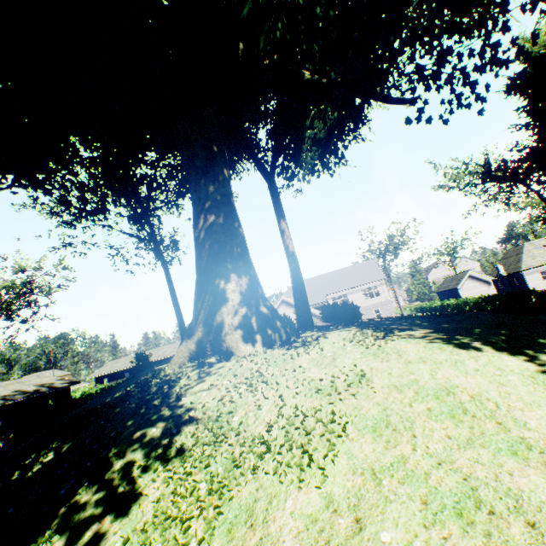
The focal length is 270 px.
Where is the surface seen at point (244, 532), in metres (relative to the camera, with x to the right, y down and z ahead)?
(-0.33, 2.99, 3.15)

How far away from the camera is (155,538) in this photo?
3521 millimetres

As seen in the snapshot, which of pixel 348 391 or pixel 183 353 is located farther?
pixel 183 353

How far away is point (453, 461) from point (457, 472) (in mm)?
201

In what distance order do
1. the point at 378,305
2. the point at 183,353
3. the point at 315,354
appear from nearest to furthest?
the point at 315,354 → the point at 183,353 → the point at 378,305

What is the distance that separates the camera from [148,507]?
4.15 metres

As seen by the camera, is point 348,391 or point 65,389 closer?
point 348,391

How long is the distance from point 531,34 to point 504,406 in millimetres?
14898

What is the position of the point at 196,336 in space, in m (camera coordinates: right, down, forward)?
(-2.76, 2.30, 9.88)

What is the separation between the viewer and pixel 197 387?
24.2ft

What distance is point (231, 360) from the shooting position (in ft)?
28.4

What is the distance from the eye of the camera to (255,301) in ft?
32.0

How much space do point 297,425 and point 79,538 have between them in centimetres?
363

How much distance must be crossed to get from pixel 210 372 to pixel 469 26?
50.3 feet

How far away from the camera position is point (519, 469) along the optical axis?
3047 millimetres

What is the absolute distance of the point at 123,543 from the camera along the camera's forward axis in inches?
141

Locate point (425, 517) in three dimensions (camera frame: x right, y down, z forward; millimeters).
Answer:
(1530, 2455, 2742)

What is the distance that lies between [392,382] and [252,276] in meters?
6.08

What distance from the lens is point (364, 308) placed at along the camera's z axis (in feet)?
148

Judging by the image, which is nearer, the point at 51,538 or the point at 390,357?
the point at 51,538

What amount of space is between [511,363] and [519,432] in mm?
2436

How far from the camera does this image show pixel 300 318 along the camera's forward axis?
13992mm

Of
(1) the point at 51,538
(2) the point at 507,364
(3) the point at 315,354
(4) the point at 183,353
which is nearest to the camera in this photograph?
(1) the point at 51,538
